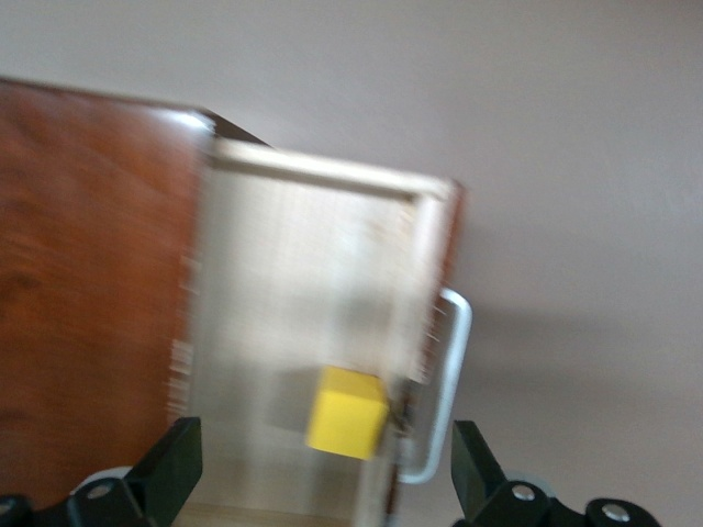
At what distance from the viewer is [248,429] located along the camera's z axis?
1.201 ft

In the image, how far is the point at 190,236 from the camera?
0.831 feet

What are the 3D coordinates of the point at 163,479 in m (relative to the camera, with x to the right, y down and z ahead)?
(-0.055, 0.061, 0.122)

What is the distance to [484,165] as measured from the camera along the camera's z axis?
1.466 ft

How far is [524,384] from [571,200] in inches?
8.35

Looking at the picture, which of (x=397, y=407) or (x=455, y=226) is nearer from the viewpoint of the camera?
(x=455, y=226)

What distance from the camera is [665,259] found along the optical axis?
46.0 cm

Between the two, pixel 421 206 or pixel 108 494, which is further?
pixel 421 206

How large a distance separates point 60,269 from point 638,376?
22.21 inches

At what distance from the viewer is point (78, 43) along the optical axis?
0.432m

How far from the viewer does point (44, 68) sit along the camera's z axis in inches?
17.16

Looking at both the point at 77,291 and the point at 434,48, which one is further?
the point at 434,48

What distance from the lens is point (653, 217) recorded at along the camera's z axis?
1.484ft

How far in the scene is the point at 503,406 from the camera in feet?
1.608

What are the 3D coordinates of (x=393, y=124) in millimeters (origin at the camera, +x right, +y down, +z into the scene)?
(40, -149, 441)

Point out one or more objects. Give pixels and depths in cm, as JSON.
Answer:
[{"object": "yellow block", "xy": [346, 412], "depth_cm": 31.2}]

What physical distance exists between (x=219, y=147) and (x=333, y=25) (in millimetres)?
235

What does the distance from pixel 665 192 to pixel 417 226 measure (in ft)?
1.044
